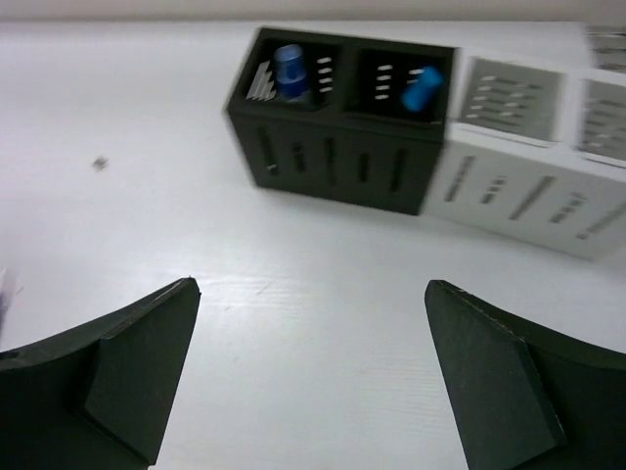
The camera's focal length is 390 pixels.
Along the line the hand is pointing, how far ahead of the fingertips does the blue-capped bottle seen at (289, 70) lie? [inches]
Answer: 9.2 in.
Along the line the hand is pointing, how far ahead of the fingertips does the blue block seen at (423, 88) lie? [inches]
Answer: 9.4 in.
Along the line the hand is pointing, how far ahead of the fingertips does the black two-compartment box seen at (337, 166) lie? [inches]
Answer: 8.1 in.
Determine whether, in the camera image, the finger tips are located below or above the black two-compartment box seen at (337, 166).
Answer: Below.
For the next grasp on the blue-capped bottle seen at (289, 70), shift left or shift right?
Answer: Left.
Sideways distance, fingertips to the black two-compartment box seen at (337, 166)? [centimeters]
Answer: Right 2.5 cm.
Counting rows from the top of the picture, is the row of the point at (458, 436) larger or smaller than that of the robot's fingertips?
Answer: Larger.
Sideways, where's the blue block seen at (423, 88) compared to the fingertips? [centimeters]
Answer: Right 9.9 cm.
